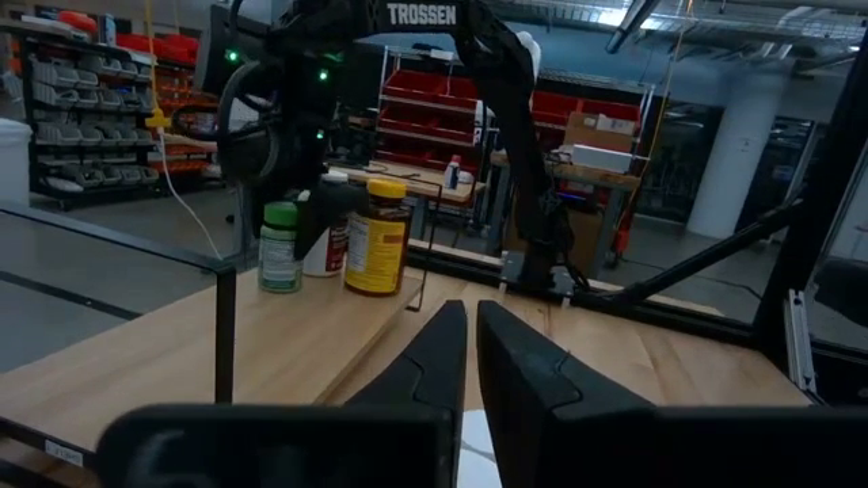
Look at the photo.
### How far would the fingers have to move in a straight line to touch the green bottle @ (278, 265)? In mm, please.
Around 411 mm to the green bottle @ (278, 265).

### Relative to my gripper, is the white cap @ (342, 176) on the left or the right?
For the white cap @ (342, 176), it's left.

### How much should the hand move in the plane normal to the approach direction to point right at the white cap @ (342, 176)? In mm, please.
Go 123 mm left and 41 mm down.

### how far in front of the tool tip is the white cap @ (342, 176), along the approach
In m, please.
0.415 m.

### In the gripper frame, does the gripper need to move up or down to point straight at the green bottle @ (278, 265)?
Move the gripper down.

